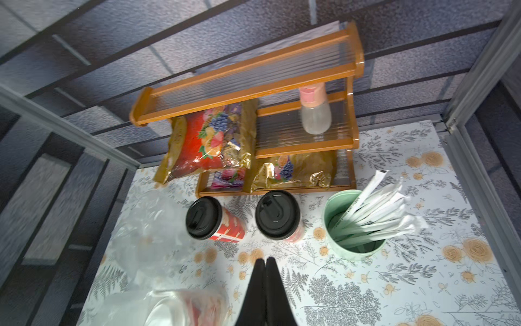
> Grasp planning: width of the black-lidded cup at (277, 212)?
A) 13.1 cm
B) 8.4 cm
B
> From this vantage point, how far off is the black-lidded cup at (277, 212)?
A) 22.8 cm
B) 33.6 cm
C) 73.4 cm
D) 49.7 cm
B
